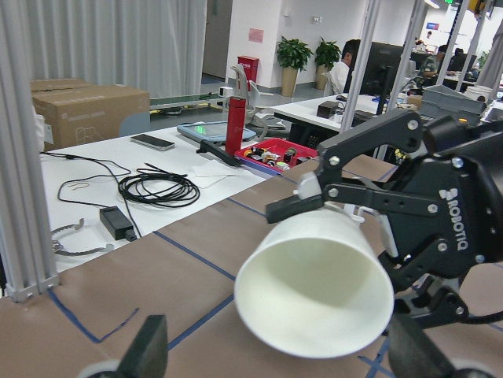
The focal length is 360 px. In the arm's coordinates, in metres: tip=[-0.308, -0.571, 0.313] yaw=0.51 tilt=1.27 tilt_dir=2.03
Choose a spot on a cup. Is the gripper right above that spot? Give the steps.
Cup: at (313, 289)
Where the gripper would land: below the picture
Offset right in the picture ≈ 0.028 m
Offset up in the picture ≈ 0.058 m
Picture right, in the arm's axes = (cos(yaw), sin(yaw)) = (cos(0.51), sin(0.51)) = (0.873, 0.488)
Picture up, in the arm's axes = (-sin(yaw), cos(yaw)) = (-0.488, 0.873)
Move = offset right * picture right + offset up * picture up = 0.028 * (0.873, 0.488) + 0.058 * (-0.488, 0.873) = (-0.004, 0.064) m
Target = tip + move = (-0.308, -0.571) + (-0.004, 0.064) = (-0.312, -0.507) m
Length of the move = sqrt((-0.004)^2 + 0.064^2) = 0.064 m
Lined up (within 0.02 m)? 0.064 >= 0.02, so no
